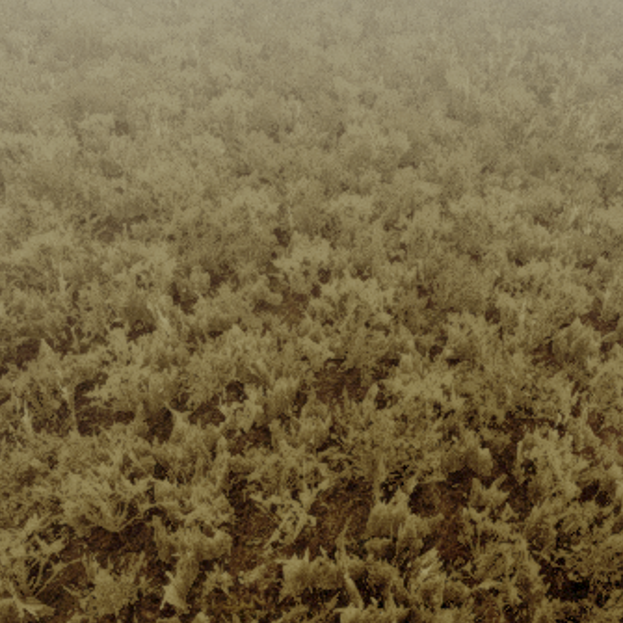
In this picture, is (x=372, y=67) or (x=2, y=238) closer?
(x=2, y=238)

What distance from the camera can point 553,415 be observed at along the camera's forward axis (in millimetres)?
4853

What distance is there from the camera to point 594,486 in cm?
446

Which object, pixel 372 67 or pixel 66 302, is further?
pixel 372 67

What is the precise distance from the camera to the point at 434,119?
8305 mm

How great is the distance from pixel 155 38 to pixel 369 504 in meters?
7.90

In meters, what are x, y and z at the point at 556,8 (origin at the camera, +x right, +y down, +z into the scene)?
(5.68, -7.02, 12.55)

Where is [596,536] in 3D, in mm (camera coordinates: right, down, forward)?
(1896, 1491, 3745)

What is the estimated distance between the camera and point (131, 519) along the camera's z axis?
4224 millimetres

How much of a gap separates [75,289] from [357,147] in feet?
11.3

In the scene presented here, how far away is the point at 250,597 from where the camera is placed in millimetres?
3993

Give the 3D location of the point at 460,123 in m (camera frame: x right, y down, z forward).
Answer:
(2.22, -2.77, 8.36)

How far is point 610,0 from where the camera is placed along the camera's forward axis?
12152mm

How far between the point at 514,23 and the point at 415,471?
10705 mm

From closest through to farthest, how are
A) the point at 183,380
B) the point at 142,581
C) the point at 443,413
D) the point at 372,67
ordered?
the point at 142,581, the point at 443,413, the point at 183,380, the point at 372,67

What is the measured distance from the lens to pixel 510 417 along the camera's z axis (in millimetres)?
4936

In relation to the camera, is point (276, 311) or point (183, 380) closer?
point (183, 380)

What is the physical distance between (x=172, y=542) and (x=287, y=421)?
1221 millimetres

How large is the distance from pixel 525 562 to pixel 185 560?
6.75 feet

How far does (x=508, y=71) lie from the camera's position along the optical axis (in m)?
9.50

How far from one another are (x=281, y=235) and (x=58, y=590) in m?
3.83

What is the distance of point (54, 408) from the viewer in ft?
16.3

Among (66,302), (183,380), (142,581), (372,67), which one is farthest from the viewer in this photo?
(372,67)
